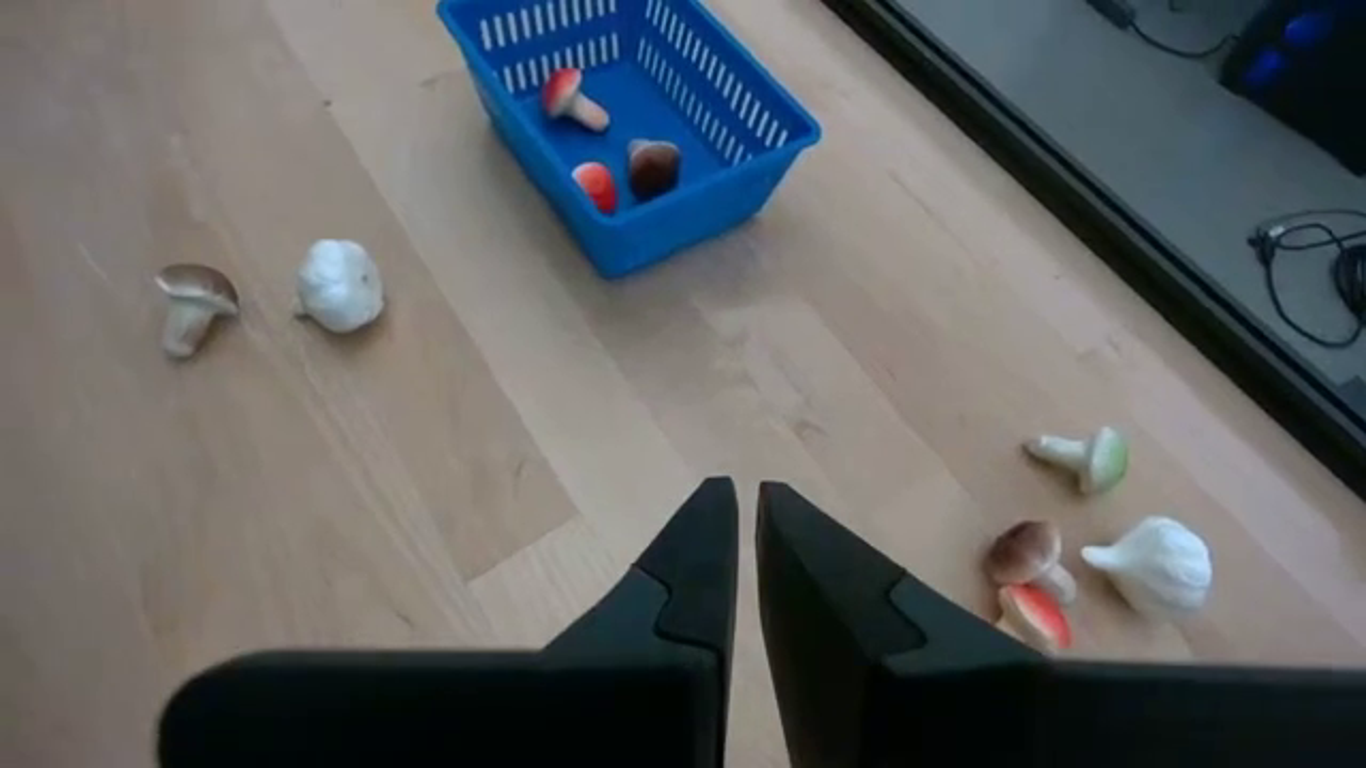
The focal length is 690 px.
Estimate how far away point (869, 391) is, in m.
0.306
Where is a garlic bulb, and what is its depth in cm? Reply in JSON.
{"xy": [338, 282], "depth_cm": 26.9}
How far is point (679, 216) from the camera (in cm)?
28.9
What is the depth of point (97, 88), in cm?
33.7
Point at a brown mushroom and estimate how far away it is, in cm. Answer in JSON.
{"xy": [195, 301], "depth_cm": 27.0}
